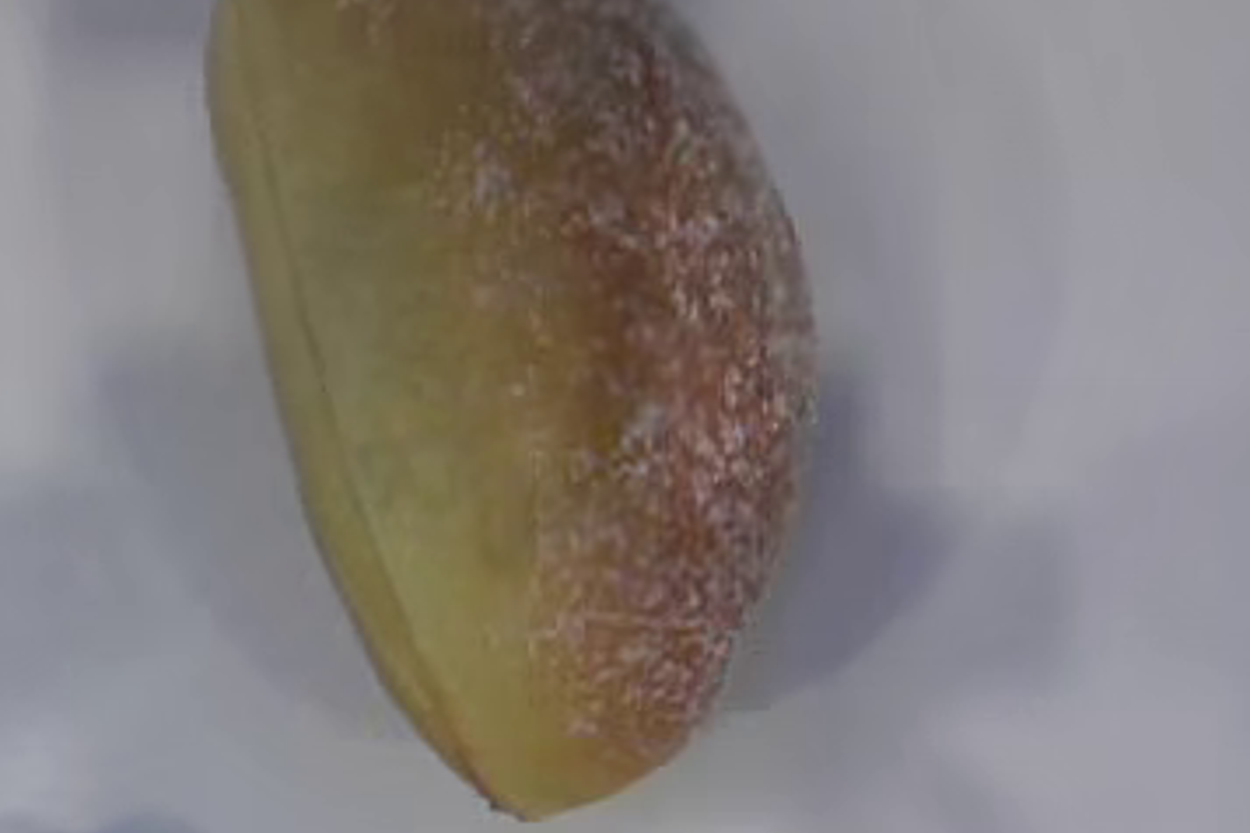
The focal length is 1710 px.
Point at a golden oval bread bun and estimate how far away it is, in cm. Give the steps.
Position in the image: (512, 306)
Endpoints: (273, 381), (800, 249)
Apparent size = √((800 - 273)² + (381 - 249)²) = 543 px
Physical size ≈ 6.0 cm
Depth = focal length · physical size / apparent size = 1710 · 6.0 / 543 = 18.9 cm
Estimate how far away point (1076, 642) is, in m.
0.23
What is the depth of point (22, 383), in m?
0.24
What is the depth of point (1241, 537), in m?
0.23
